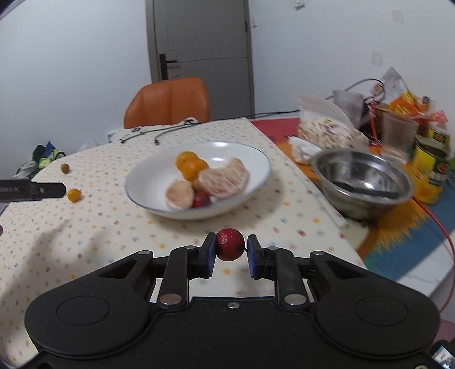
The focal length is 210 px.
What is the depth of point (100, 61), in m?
1.321
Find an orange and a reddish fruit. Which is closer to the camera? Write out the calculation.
Orange: pixel (185, 156), depth: about 34.1 cm
Reddish fruit: pixel (229, 240), depth: about 12.7 cm
Compare the depths: 12.7 < 34.1
Closer to the camera: reddish fruit
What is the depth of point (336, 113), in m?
0.349
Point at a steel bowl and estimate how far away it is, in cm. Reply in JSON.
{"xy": [359, 169], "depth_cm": 28.5}
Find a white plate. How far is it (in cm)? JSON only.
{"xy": [147, 182], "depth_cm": 31.3}
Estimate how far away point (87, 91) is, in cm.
140.9
